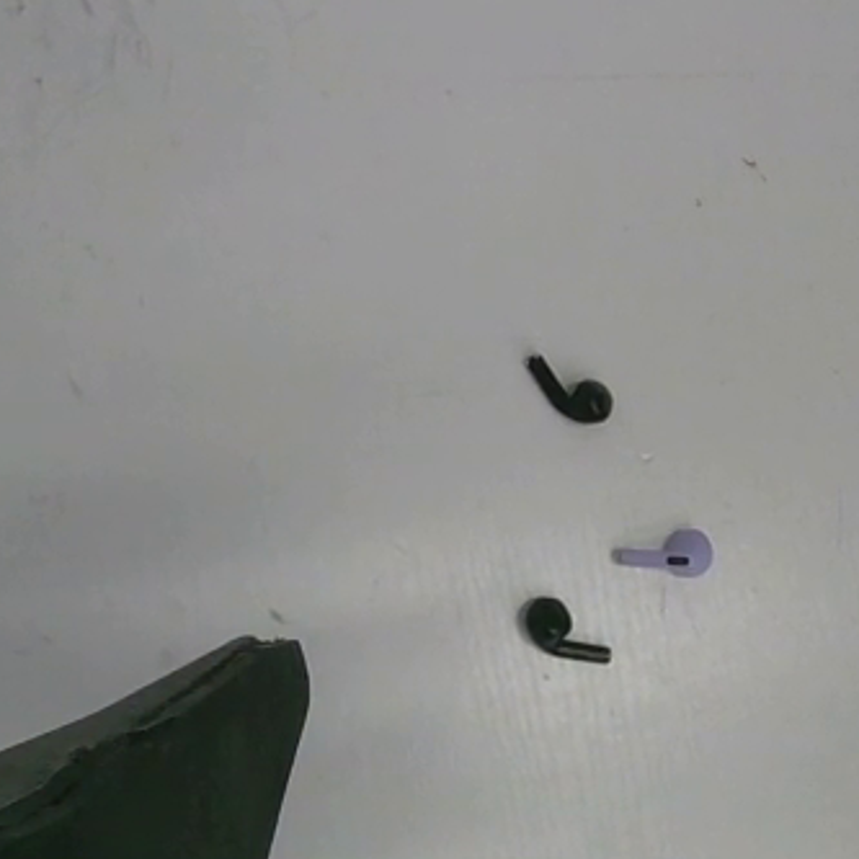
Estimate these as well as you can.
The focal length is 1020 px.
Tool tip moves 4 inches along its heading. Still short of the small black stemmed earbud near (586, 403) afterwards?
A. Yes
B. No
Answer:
A
